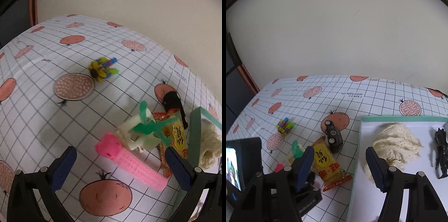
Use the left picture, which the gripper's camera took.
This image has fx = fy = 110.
The distance from the camera to the tablecloth @ (35,105) comes out to 0.139m.
Relative to the camera, the white-and-green plastic toy @ (144,131) sits at a depth of 0.118m.
Measured from the camera, the pink hair roller @ (130,162) is 0.104m away.
The nearer to the camera, of the surface at (121,114) and the surface at (57,185), is the surface at (57,185).
By my estimate, the surface at (53,76) is 0.168m from the camera.
The surface at (60,119) lies at roughly 0.138m from the camera.
